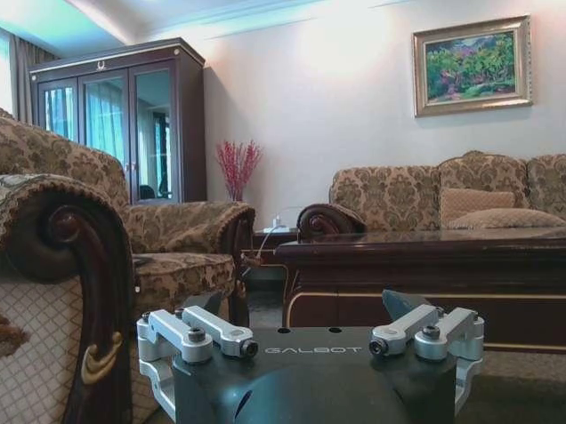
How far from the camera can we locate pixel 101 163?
5.425 ft

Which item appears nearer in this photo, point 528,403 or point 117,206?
point 528,403

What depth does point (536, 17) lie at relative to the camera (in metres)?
2.54

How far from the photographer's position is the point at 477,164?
237.1cm

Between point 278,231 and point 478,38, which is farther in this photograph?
point 478,38

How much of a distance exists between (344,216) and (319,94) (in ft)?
4.62

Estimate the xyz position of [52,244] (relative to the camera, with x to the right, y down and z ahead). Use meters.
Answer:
(-0.451, 0.065, 0.681)

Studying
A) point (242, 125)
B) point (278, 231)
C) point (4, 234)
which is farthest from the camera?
point (242, 125)

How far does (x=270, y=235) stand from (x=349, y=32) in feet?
6.25

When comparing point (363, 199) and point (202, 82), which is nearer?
point (363, 199)

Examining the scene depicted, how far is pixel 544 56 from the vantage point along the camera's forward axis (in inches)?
99.02

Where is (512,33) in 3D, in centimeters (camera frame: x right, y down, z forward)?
(167.9, -131.1, 256.2)

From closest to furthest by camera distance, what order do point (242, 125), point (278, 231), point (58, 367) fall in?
point (58, 367) → point (278, 231) → point (242, 125)

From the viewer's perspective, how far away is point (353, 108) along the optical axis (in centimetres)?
286.7

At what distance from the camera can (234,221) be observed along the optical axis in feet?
4.94

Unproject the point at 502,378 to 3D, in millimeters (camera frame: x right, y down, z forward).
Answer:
(752, 571, 1181)

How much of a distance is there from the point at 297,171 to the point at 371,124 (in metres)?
0.71

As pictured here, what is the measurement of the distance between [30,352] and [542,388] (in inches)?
56.69

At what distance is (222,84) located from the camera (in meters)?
3.18

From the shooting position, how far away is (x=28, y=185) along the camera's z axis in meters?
0.62

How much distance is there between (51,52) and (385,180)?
136.41 inches

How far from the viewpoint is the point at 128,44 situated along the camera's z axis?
3300 millimetres

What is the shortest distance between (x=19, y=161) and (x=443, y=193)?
2.30 metres
